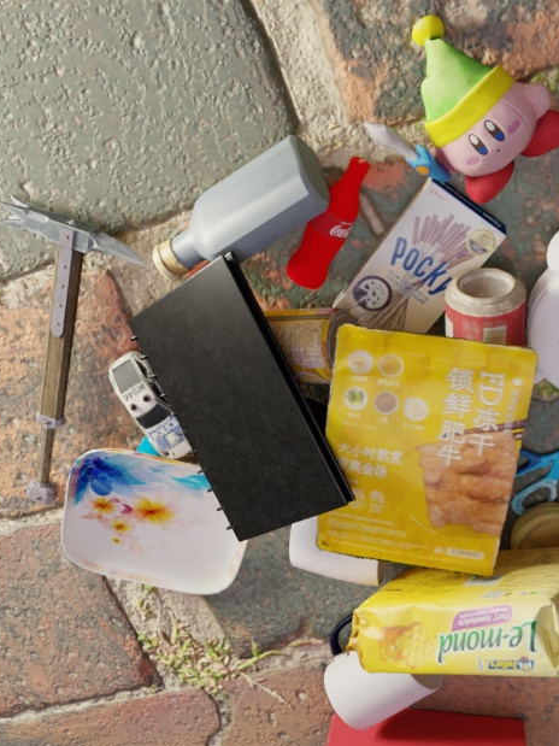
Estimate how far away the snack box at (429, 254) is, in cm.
96.4
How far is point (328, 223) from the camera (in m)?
0.93
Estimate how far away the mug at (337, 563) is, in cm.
109.7
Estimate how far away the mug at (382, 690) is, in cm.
116.2
